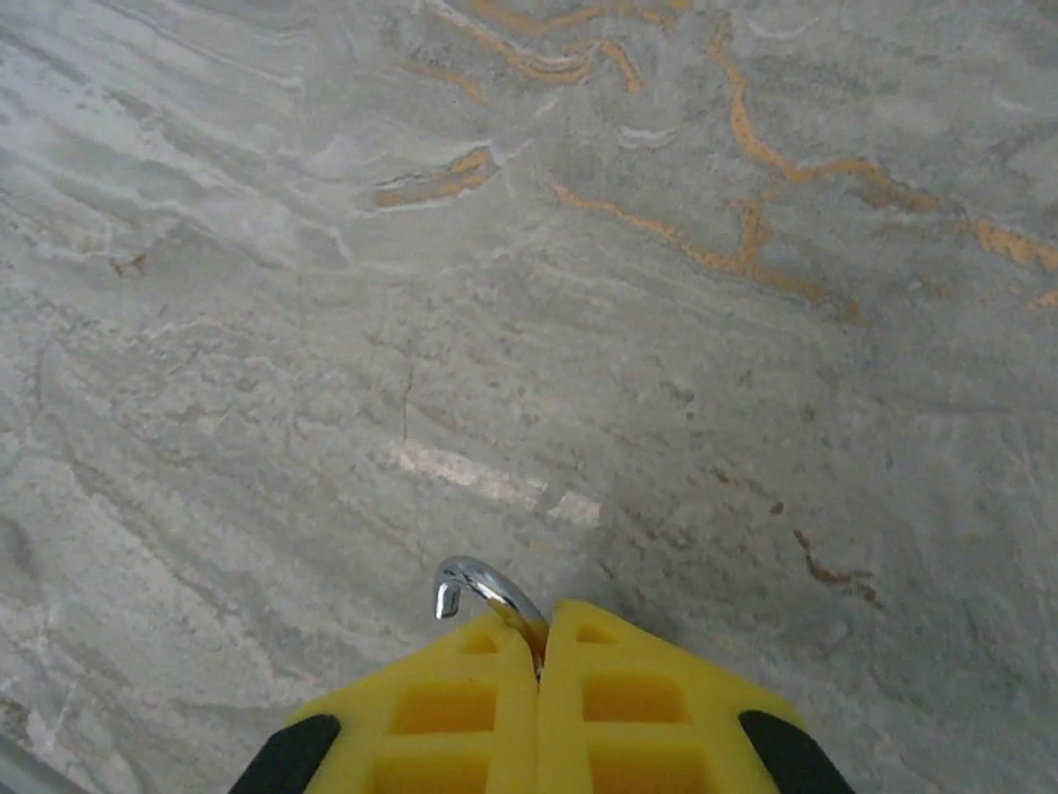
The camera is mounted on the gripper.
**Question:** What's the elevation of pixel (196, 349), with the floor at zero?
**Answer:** roughly 0.0 cm

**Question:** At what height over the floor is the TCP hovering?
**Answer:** roughly 2.3 cm

